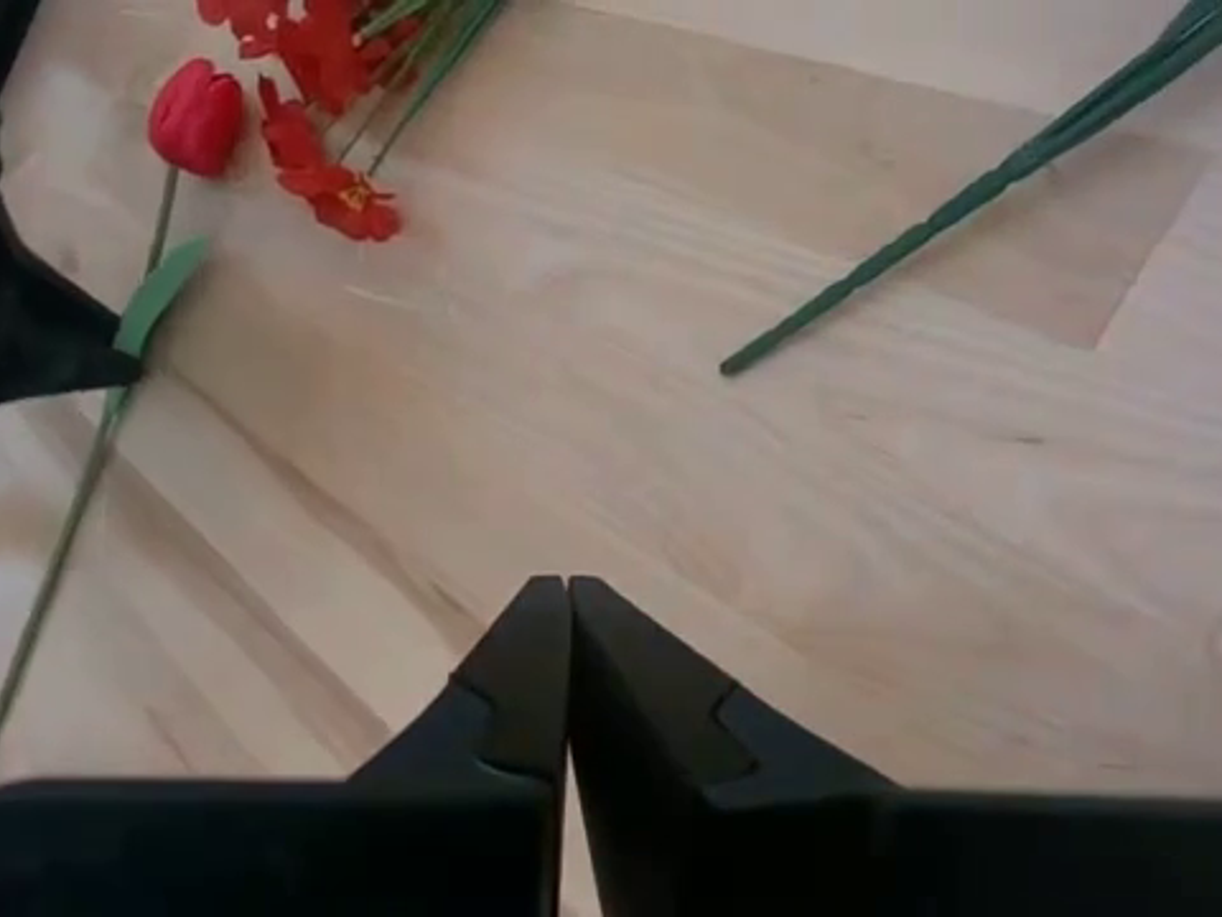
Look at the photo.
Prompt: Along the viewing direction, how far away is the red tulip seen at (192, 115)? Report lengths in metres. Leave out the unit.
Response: 0.336

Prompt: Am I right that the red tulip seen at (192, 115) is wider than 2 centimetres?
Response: yes

